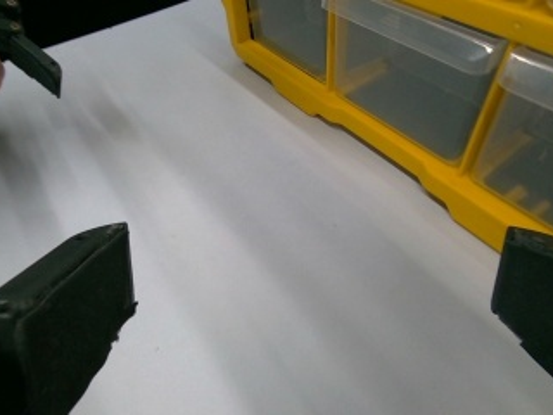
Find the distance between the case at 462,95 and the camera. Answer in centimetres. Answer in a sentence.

Its depth is about 20.3 cm.

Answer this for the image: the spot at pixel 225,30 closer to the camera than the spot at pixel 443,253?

no

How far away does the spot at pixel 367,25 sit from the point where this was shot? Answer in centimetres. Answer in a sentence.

Its depth is about 21.2 cm.

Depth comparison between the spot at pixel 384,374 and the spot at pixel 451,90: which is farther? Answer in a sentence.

The spot at pixel 451,90 is further away.

